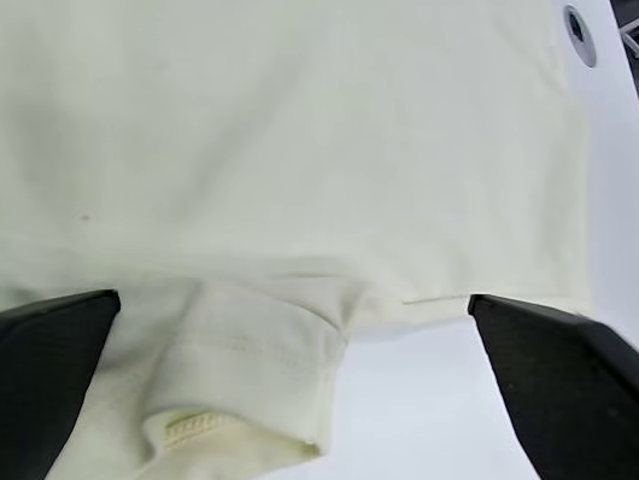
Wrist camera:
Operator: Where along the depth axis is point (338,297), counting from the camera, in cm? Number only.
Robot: 13.5
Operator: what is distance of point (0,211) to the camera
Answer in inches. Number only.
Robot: 3.5
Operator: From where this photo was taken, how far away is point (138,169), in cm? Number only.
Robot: 10.8
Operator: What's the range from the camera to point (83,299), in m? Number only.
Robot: 0.085
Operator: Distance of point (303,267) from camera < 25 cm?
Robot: Yes
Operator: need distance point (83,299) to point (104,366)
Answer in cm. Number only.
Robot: 1.8
